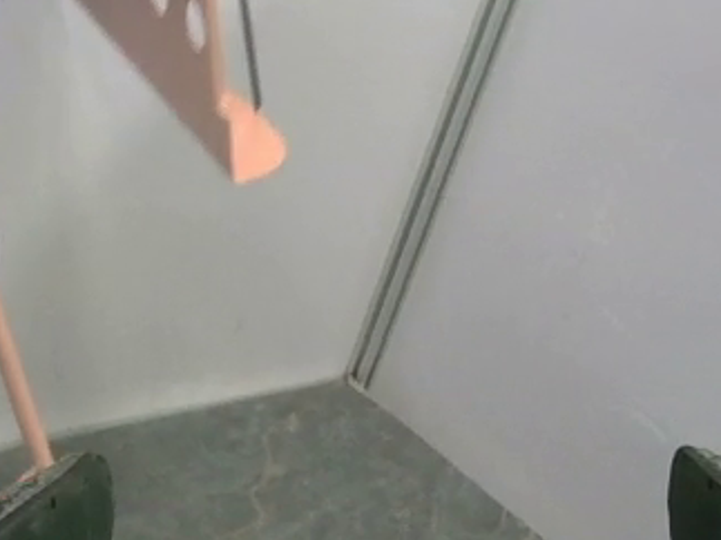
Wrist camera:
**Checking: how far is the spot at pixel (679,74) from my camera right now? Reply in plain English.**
I'd estimate 937 mm.

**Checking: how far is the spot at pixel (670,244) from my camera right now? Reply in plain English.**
I'd estimate 949 mm.

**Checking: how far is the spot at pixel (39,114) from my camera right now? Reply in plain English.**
I'd estimate 792 mm.

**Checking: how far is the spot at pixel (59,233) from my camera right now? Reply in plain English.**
I'd estimate 856 mm.

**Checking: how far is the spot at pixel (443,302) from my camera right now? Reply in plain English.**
I'd estimate 1155 mm.

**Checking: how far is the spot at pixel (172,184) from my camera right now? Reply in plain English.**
I'd estimate 914 mm.

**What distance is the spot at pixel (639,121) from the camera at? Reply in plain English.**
Depth: 967 mm.

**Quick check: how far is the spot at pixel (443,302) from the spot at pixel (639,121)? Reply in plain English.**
My estimate is 320 mm.

